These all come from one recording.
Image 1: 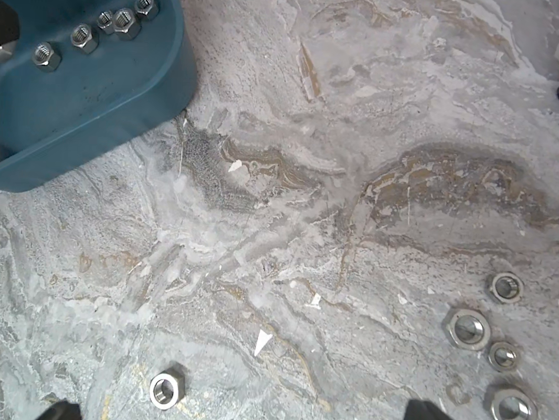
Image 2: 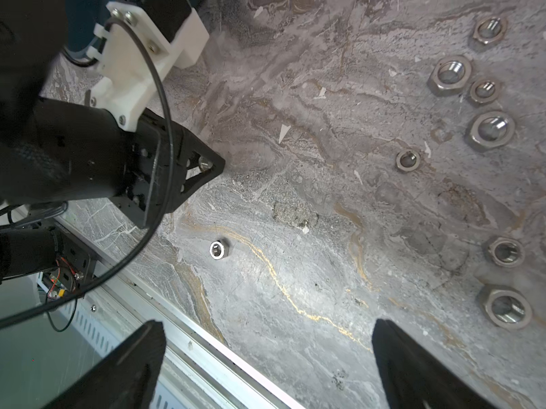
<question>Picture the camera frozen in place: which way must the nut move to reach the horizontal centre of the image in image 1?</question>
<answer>Right</answer>
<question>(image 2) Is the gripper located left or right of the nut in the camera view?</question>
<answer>Left</answer>
